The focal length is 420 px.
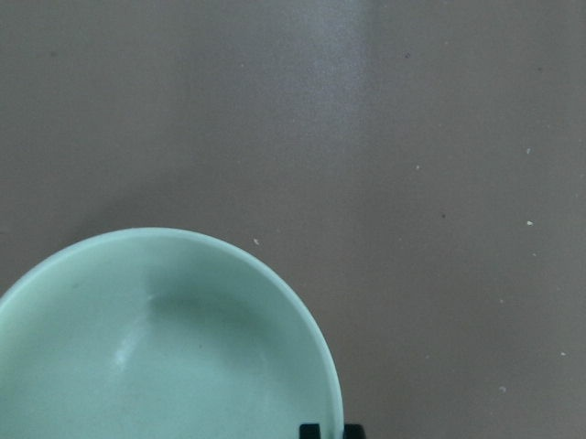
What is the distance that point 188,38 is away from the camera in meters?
0.221

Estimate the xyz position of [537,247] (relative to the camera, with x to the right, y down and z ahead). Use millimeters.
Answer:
(121, 15, 209)

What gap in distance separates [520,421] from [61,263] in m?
0.212

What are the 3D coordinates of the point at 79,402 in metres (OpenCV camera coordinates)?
(-0.094, 0.081, 0.185)

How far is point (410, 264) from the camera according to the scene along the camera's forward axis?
208mm

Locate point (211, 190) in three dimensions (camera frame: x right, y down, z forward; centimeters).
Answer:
(-4.2, -1.4, 21.2)

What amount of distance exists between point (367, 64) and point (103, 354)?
0.625 feet

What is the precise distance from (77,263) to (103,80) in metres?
0.108

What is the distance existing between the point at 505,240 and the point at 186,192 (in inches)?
6.32

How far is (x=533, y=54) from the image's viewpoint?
0.221 metres

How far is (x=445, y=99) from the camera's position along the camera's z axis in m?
0.218

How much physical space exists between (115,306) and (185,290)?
3.1cm

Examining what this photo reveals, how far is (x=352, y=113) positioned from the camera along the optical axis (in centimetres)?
21.7

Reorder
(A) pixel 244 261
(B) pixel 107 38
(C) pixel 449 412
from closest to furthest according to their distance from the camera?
(A) pixel 244 261 < (C) pixel 449 412 < (B) pixel 107 38

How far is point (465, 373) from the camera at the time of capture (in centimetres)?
20.2

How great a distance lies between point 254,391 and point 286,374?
0.060ft

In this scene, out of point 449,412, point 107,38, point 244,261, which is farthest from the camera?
point 107,38

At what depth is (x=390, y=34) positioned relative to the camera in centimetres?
22.2

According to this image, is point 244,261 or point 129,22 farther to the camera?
point 129,22

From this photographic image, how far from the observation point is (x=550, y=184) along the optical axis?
213 millimetres

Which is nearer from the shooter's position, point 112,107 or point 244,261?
point 244,261

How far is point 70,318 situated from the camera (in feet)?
0.579
